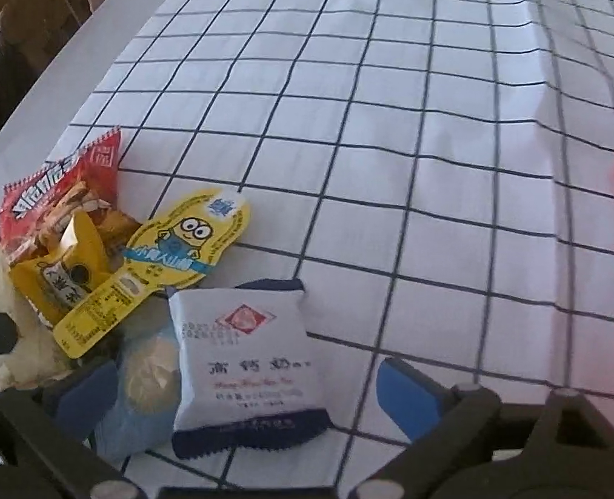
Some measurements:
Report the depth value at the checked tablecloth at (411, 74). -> around 28.4 centimeters
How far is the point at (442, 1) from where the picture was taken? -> around 32.9 centimeters
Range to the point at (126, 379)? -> around 19.2 centimeters
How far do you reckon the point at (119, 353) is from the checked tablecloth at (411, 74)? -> around 24.8 centimeters
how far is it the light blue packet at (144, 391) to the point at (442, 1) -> around 36.1 centimeters
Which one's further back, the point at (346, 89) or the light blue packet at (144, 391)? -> the point at (346, 89)
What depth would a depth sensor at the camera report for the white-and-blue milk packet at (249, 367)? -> around 17.0 centimeters
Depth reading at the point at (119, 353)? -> around 20.0 centimeters
